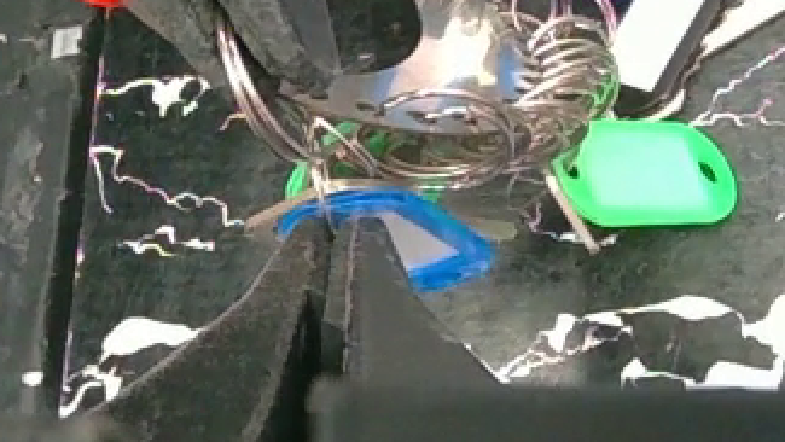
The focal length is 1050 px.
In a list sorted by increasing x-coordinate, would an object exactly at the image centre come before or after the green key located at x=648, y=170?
Before.
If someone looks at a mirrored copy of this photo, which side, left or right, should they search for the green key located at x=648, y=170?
Left.
